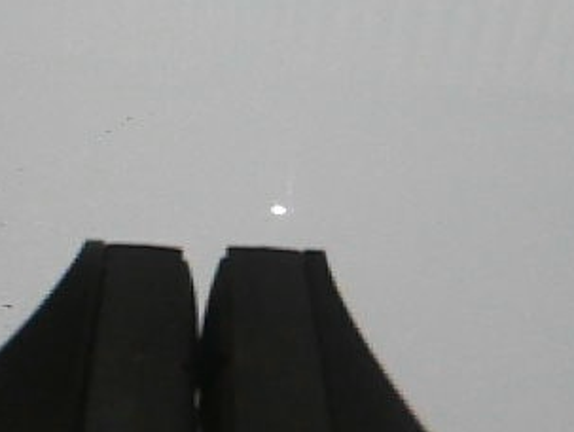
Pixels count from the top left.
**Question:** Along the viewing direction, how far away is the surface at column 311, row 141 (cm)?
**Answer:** 47.4cm

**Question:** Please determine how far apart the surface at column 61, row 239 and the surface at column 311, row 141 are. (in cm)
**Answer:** 14.6cm

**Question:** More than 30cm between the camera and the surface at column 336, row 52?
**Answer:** yes

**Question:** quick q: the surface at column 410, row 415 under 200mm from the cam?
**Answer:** yes

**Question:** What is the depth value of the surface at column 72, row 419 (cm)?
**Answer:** 8.0cm

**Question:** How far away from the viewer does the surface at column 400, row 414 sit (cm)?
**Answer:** 8.9cm

